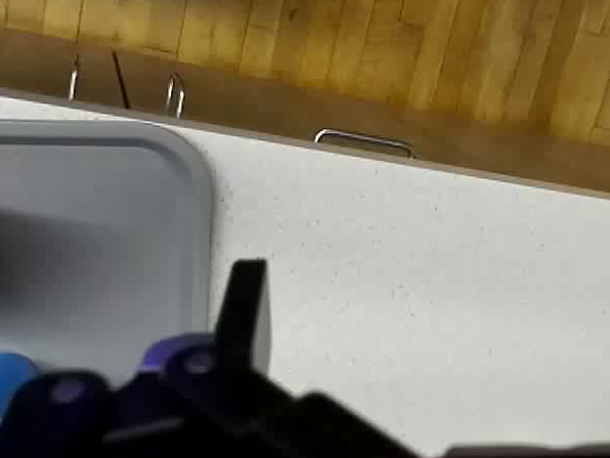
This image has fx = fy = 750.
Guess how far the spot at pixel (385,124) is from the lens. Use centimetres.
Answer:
119.2
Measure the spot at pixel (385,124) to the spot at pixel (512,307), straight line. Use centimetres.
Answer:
57.1
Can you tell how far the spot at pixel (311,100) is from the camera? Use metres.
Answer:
1.211
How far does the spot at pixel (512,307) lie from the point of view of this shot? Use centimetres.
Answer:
67.8
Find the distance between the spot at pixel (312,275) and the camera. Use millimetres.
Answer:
612
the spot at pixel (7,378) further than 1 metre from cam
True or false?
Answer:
false
